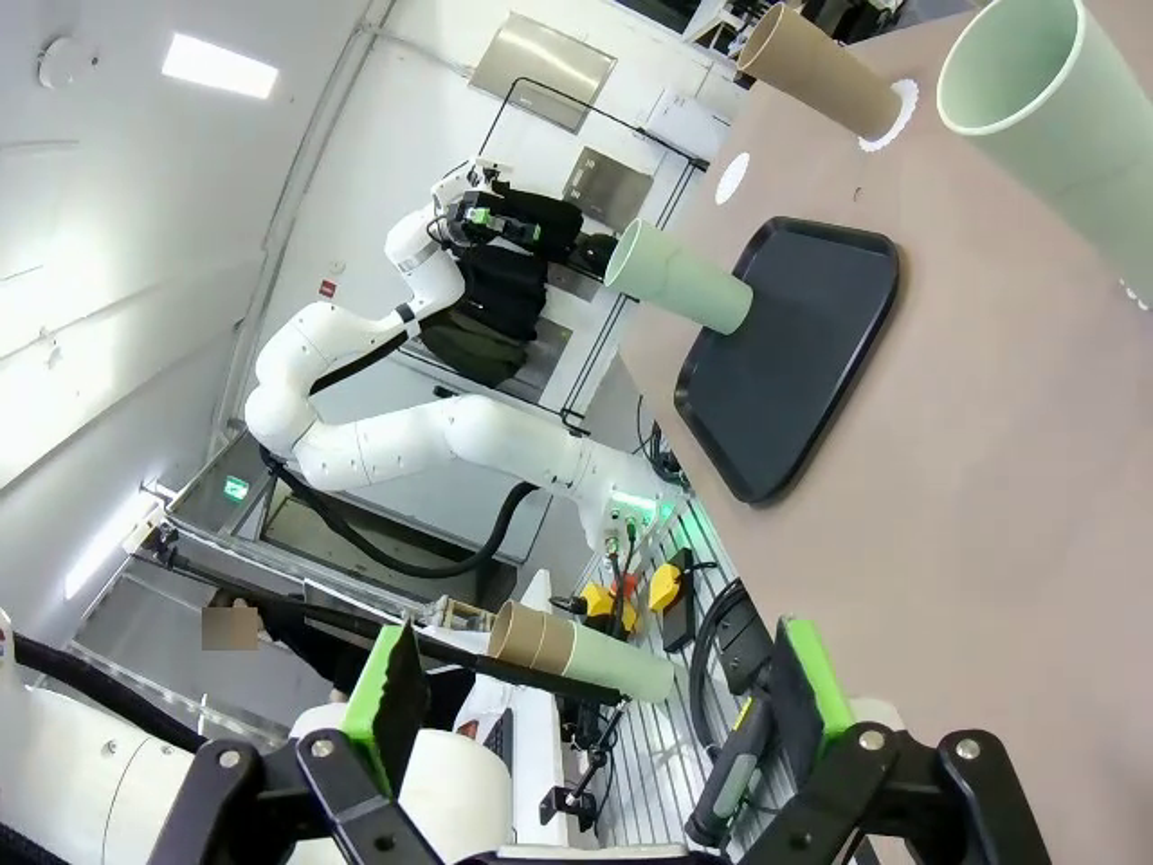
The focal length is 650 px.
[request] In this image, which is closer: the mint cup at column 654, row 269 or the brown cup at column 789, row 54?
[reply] The brown cup.
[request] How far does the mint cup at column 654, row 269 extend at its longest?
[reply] ~17.1 cm.
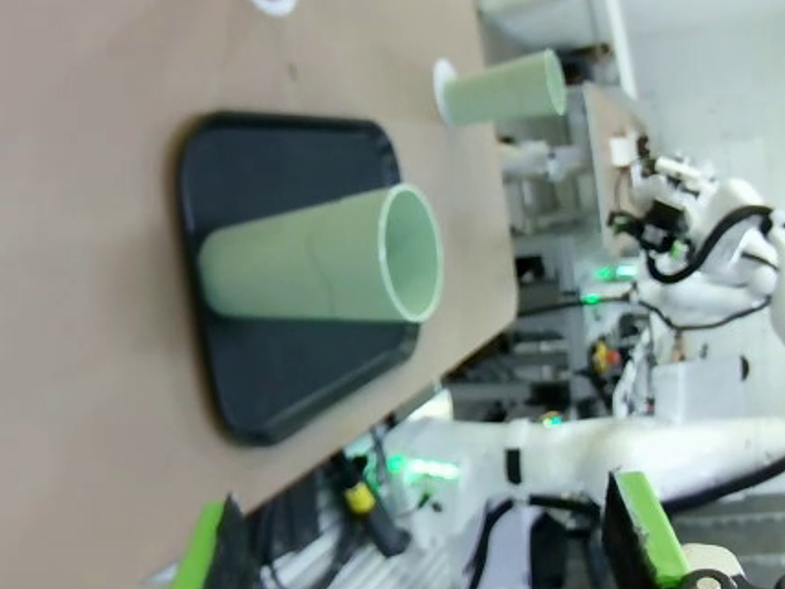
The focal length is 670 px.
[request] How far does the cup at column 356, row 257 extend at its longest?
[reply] ~17.2 cm.
